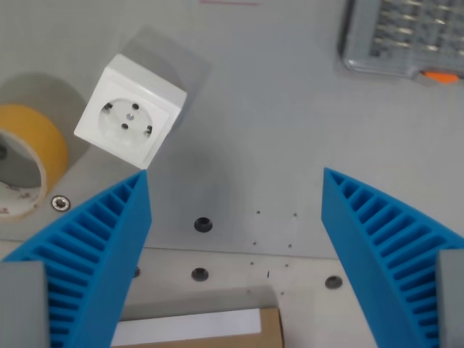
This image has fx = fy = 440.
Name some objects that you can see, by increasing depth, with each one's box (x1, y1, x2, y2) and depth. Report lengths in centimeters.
- clear plastic case: [342, 0, 464, 78]; 34.0 cm
- white power socket: [74, 54, 186, 169]; 34.3 cm
- yellow tape roll: [0, 104, 68, 220]; 34.7 cm
- cardboard box: [112, 309, 283, 348]; 44.5 cm

